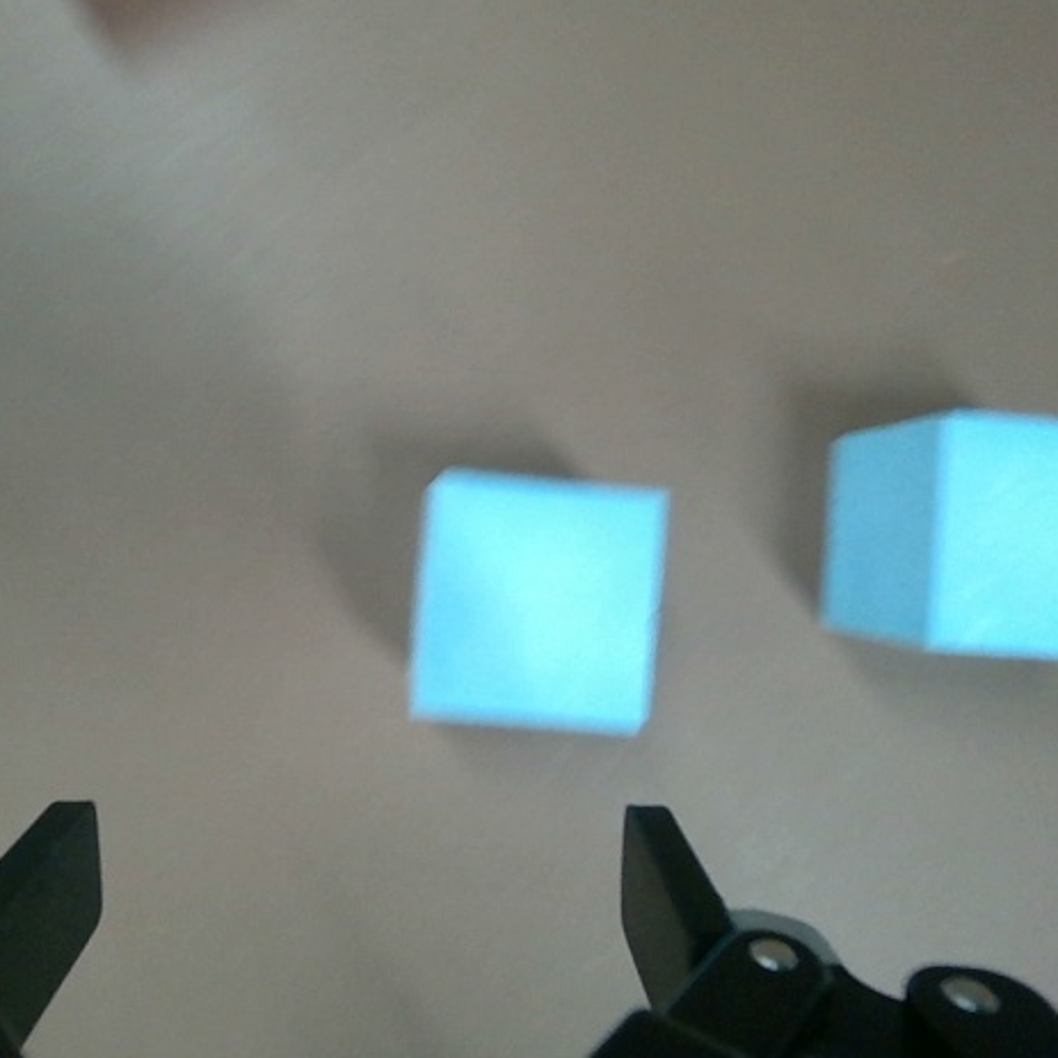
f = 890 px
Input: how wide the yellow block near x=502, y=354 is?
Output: Not found
